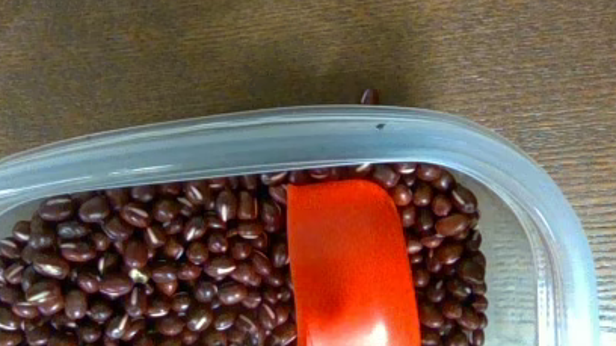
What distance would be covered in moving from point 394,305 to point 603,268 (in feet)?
0.34

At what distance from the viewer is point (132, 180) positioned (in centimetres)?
11.4

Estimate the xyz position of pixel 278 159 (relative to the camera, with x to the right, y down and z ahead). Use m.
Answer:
(-0.006, -0.003, 0.107)

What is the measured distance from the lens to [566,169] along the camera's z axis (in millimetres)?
168

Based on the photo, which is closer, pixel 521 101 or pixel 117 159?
pixel 117 159

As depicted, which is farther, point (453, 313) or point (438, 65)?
point (438, 65)

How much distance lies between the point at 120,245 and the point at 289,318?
0.05 metres

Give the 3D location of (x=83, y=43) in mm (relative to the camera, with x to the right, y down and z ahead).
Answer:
(-80, -46, 177)

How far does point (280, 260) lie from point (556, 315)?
6.8 cm

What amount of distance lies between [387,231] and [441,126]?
0.03 metres

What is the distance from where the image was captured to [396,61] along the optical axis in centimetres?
16.8

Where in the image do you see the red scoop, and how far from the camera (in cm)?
(349, 275), 11.3 cm

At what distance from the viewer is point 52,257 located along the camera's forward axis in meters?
0.12

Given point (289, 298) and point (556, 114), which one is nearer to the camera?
point (289, 298)

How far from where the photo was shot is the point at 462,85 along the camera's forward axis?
16.7 cm

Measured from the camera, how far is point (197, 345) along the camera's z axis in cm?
13.5

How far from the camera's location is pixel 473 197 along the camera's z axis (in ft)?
0.45

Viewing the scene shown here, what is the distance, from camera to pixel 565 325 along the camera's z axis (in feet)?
0.34
